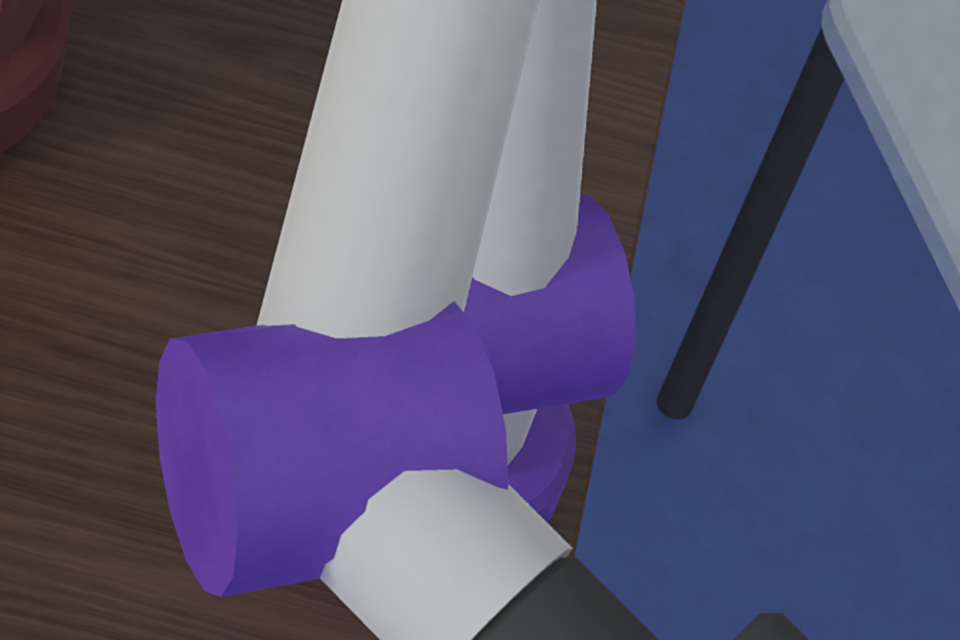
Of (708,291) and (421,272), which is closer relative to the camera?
(421,272)

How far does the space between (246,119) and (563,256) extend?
235 mm

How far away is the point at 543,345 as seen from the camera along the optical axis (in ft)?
3.619

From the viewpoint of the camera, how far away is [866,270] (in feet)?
8.311

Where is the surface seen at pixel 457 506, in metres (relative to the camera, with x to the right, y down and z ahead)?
(-0.006, 0.052, 0.886)

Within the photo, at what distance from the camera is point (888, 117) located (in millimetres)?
2002

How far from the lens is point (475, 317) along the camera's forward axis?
1.091 meters

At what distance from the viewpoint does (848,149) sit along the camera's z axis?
8.551ft

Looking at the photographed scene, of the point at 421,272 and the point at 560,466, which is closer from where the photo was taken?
the point at 421,272

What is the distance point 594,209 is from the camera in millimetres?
1126

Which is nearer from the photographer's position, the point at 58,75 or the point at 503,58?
the point at 503,58

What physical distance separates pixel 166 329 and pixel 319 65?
0.155 meters

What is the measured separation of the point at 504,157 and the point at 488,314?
0.058 meters

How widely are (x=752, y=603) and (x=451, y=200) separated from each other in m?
1.439

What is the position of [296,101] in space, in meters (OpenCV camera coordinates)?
(-0.075, -0.089, 1.306)

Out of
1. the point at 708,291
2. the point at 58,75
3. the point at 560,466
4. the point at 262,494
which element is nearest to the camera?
the point at 262,494

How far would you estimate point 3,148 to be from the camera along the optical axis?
125.2cm

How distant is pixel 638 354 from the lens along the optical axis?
243.5 cm

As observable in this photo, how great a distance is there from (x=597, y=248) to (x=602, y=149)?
219 mm

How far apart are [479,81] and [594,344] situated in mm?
201

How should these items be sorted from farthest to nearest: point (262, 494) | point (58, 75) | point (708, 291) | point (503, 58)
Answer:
point (708, 291)
point (58, 75)
point (503, 58)
point (262, 494)

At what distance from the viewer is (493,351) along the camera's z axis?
3.596 feet

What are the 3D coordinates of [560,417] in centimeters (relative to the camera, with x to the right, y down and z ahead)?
(3.0, 3.6, 119.6)
